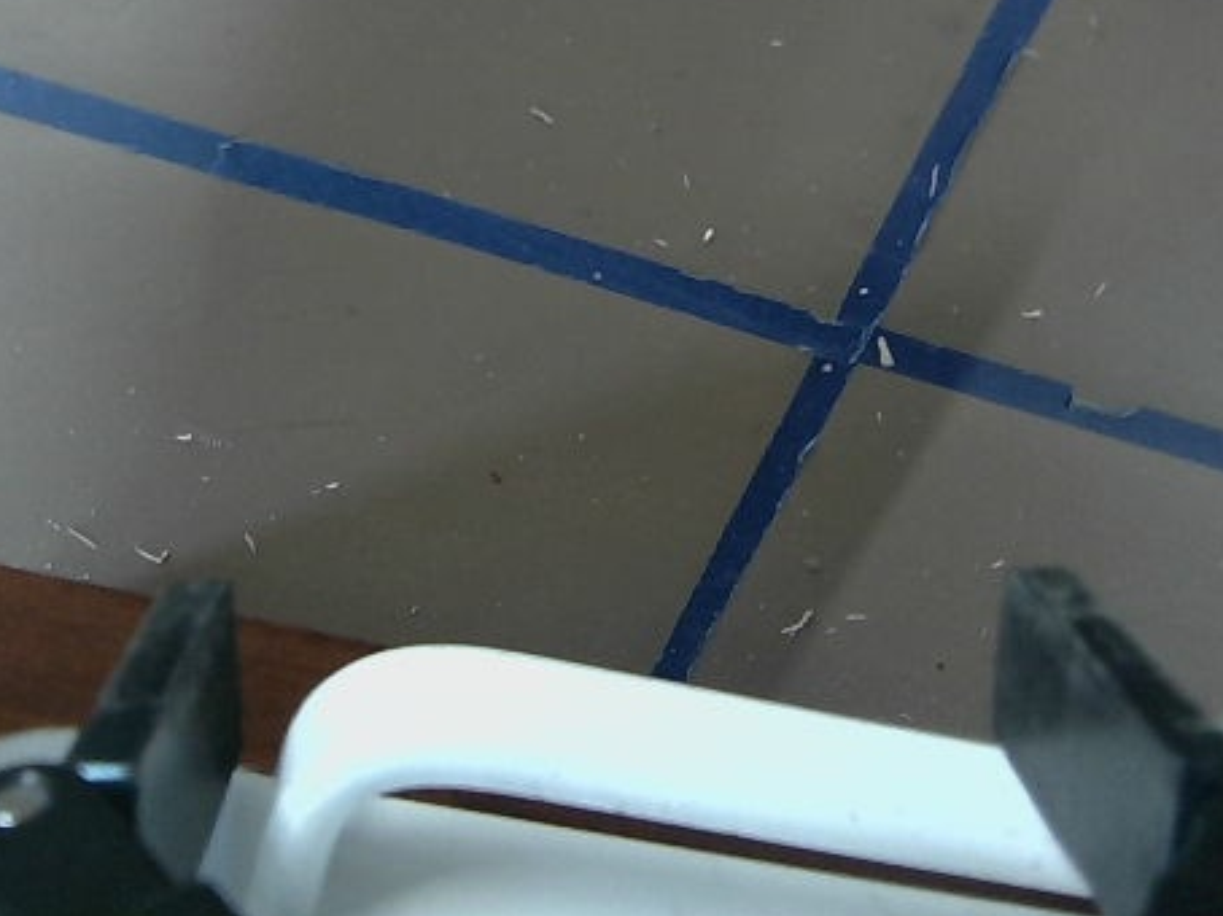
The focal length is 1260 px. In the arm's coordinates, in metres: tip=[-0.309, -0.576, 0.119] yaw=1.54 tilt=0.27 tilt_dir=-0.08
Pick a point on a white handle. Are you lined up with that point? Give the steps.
White handle: at (526, 728)
Where the gripper would land: (594, 201)
Offset right in the image ≈ -0.011 m
Offset up in the image ≈ -0.011 m
Image right, in the arm's axes = (cos(yaw), sin(yaw)) = (cos(1.54), sin(1.54)) = (0.031, 1.000)
Image up, in the arm's axes = (-sin(yaw), cos(yaw)) = (-1.000, 0.031)
Move = offset right * image right + offset up * image up = -0.011 * (0.031, 1.000) + (-0.011) * (-1.000, 0.031) = (0.011, -0.011) m
Goal = tip + move = (-0.309, -0.576) + (0.011, -0.011) = (-0.298, -0.587) m
Distance to move = sqrt(0.011^2 + (-0.011)^2) = 0.016 m
Lined up (within 0.02 m)? 0.016 < 0.02, so yes
